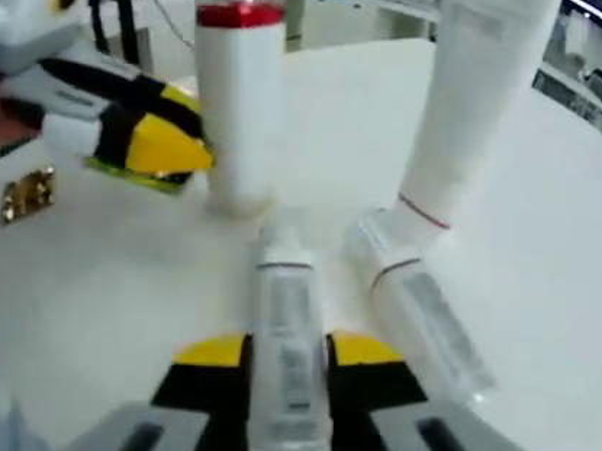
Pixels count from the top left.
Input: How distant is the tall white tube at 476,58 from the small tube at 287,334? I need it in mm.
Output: 142 mm
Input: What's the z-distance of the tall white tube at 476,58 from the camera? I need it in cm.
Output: 10 cm
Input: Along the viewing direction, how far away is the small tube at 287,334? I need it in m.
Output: 0.11 m
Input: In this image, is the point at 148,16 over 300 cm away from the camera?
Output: No
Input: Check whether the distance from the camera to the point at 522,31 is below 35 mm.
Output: No
